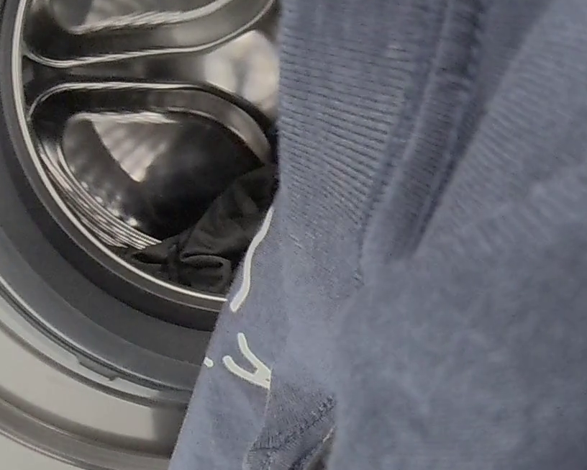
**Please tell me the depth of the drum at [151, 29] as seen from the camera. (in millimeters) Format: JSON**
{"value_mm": 345}

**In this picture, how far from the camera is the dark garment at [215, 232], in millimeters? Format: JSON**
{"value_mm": 323}

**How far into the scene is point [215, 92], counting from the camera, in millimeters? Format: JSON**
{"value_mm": 384}

